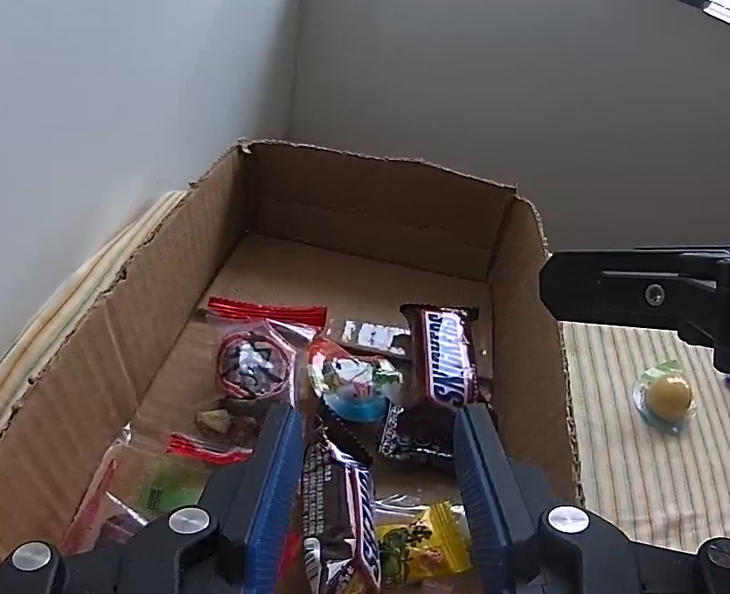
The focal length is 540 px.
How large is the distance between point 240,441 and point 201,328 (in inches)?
3.13

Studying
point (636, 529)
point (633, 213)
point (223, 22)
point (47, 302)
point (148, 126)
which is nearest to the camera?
point (636, 529)

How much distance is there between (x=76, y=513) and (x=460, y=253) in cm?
23.9

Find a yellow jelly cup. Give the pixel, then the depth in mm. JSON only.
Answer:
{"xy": [667, 397], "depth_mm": 246}

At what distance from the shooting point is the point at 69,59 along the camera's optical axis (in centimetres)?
21.5

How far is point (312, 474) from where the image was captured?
16.9 centimetres

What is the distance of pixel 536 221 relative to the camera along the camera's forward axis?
0.845ft

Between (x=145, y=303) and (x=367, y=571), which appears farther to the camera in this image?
(x=145, y=303)

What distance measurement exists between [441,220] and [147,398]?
0.183 metres

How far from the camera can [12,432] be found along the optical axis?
0.132m

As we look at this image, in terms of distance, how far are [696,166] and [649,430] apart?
0.640 meters

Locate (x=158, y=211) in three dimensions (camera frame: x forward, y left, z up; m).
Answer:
(0.345, 0.141, 0.057)

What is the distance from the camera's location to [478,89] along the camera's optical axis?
2.242 feet

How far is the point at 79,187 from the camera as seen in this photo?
25.7 centimetres

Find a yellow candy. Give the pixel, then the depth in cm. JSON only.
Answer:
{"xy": [422, 546], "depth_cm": 16.9}

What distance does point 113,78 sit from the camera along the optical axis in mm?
263

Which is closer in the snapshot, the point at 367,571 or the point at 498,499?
the point at 498,499

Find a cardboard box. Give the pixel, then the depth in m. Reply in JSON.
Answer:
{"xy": [100, 328], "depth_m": 0.179}

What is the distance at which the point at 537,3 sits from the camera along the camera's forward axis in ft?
1.961

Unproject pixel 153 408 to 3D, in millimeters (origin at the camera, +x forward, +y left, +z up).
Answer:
(215, 91, -48)
